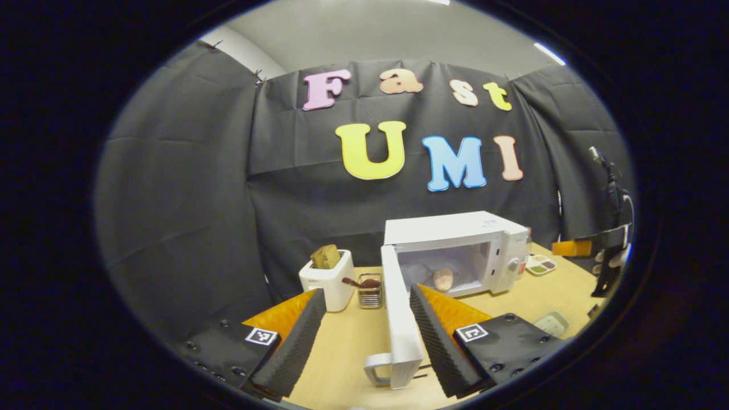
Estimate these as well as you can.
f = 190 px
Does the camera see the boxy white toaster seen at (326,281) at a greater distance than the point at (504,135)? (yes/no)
No

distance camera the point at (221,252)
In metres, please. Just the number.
0.595

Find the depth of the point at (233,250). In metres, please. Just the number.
0.656

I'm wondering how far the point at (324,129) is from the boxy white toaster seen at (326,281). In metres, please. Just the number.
0.812

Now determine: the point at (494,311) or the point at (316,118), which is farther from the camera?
point at (316,118)

